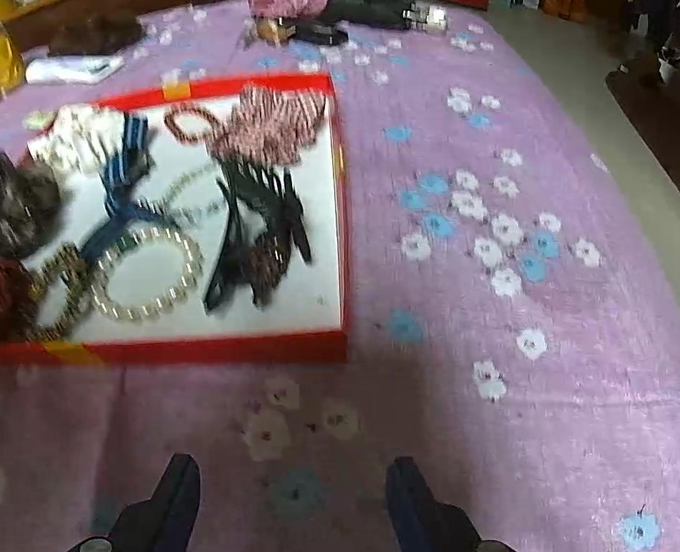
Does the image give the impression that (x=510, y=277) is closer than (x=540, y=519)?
No

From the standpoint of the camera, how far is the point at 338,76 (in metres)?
0.42

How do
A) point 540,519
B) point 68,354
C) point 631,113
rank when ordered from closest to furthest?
point 540,519
point 68,354
point 631,113

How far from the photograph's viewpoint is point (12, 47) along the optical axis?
450 mm

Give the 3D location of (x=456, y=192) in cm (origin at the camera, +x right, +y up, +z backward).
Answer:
(8.2, 6.0, -30.0)

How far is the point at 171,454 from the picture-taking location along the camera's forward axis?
0.601ft

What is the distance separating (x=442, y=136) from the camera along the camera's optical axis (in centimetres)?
34.6

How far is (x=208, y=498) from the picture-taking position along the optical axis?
171mm

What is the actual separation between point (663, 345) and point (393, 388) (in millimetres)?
182

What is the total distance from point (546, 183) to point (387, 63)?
22.8 centimetres

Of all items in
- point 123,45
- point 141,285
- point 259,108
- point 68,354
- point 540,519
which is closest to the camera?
point 540,519

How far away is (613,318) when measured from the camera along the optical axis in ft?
0.77

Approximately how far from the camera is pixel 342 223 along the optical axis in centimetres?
26.3

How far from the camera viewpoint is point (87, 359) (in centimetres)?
20.6

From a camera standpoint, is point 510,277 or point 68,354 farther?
point 510,277

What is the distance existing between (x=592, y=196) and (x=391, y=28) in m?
0.35

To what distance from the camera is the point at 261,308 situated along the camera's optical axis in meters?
0.23

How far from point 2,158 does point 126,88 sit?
0.724 feet

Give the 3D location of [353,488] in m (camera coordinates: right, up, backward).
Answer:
(0.008, -0.092, -0.177)

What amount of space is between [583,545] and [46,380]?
11.75 inches

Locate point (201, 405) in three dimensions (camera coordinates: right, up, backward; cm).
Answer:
(-6.7, -6.3, -20.0)

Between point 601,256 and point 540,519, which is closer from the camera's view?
point 540,519

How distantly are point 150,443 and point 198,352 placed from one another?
5.2cm
